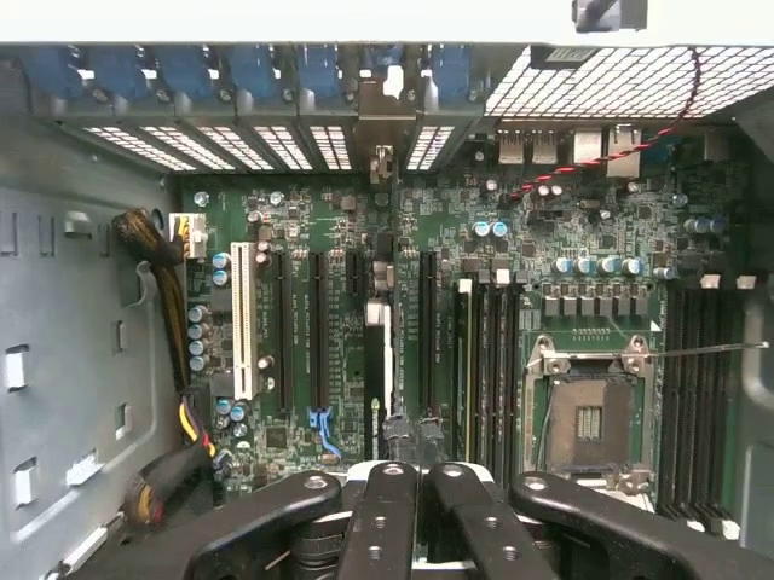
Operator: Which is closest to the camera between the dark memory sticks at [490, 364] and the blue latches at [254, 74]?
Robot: blue latches
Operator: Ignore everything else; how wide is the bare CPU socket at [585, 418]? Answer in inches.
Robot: 1.9
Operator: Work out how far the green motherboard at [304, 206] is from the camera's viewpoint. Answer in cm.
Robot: 26.6
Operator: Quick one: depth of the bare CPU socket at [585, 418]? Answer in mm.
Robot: 276
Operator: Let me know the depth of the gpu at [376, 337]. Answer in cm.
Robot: 19.9
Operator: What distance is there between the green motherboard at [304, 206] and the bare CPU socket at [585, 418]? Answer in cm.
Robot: 20.3
